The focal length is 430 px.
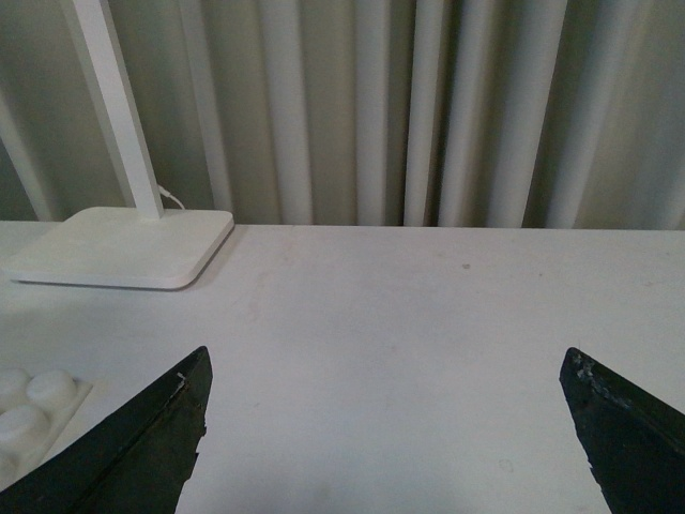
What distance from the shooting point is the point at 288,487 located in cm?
25.1

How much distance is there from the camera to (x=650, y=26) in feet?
1.406

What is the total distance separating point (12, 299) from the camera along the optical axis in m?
0.431

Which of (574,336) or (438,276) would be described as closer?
(574,336)

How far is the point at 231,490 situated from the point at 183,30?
1.607 feet

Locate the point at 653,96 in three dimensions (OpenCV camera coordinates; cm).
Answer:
(34.6, -18.4, 47.0)

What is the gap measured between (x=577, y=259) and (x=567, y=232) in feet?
0.239

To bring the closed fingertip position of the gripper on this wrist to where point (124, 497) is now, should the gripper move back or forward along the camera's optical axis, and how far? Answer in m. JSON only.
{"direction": "back", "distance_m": 0.033}

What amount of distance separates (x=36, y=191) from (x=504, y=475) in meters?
0.689

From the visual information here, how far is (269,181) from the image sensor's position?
0.594 metres

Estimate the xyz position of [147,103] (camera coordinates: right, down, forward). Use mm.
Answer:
(-255, -207, 551)

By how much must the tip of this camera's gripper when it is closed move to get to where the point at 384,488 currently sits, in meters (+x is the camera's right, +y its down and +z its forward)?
(0.017, 0.111, 0.149)

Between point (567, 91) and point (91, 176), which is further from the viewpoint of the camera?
point (91, 176)

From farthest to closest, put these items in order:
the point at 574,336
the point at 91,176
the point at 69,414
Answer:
the point at 91,176 > the point at 574,336 > the point at 69,414

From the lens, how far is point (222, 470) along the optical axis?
0.857 ft

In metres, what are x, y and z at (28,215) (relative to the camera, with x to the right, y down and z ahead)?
(-0.481, -0.071, 0.646)

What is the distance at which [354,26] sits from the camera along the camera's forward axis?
1.572 ft

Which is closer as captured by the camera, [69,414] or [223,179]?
[69,414]

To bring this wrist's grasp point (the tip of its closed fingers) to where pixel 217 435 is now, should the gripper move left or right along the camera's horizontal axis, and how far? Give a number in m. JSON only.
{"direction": "left", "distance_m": 0.092}

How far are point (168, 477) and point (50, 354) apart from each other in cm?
35.2

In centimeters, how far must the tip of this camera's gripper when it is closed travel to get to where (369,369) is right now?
24.4

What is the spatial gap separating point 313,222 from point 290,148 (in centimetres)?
10.9

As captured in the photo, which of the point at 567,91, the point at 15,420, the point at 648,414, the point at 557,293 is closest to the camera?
the point at 648,414

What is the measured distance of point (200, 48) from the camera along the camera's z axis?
490 mm

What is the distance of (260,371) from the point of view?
33.7 centimetres

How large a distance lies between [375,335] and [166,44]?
0.431m

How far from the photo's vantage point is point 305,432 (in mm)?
286
